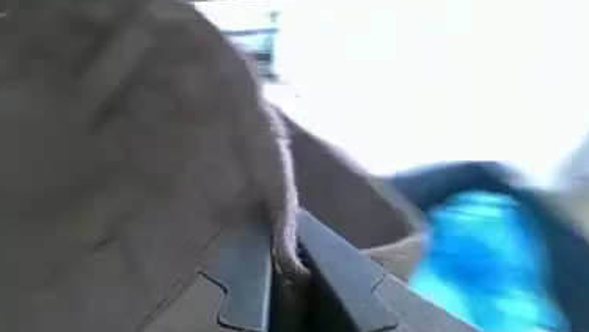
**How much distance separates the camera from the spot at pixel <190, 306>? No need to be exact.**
6 cm

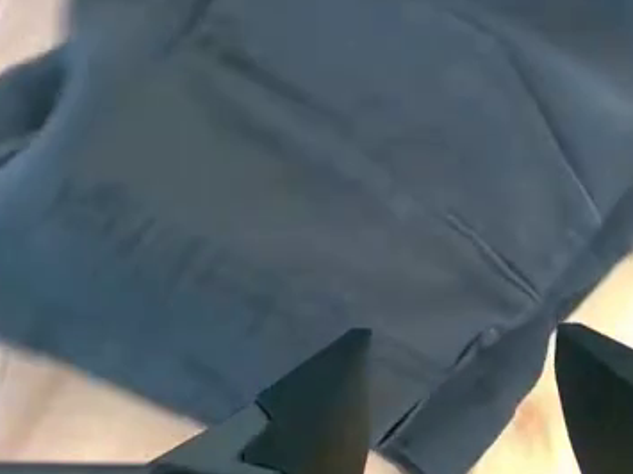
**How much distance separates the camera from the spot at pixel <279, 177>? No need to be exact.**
18 cm

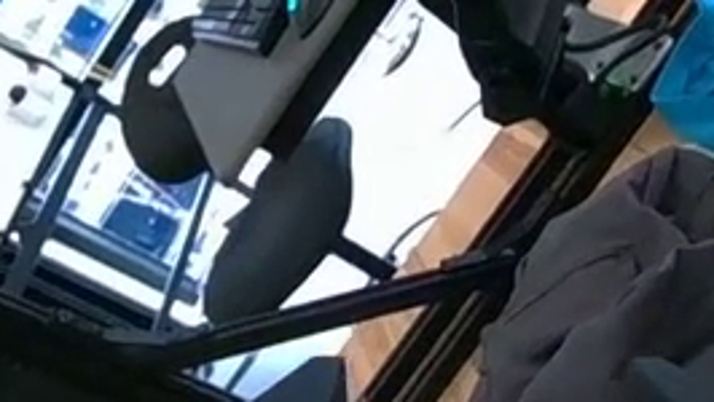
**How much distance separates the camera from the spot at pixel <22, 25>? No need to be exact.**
314 cm

